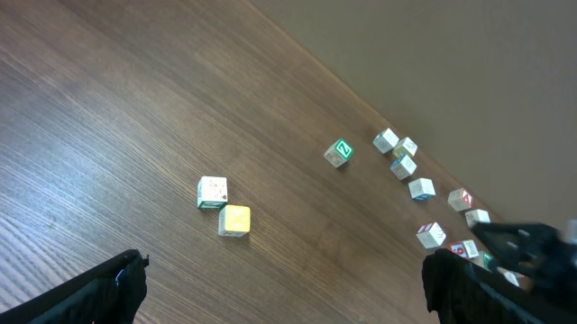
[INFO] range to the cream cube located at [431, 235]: 47.8 cm
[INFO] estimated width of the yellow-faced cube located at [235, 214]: 3.6 cm
